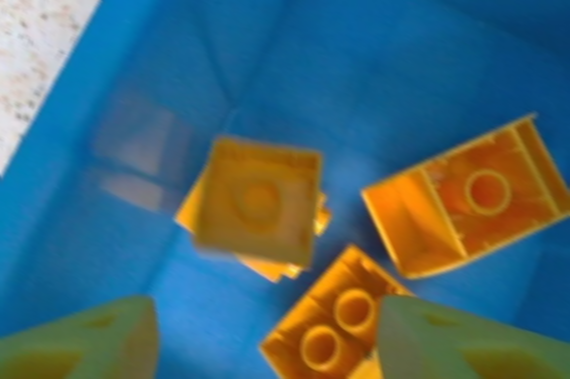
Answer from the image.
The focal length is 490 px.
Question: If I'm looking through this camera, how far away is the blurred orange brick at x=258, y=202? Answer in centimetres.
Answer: ~15.4 cm

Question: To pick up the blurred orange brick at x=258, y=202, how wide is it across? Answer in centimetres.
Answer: ~3.7 cm

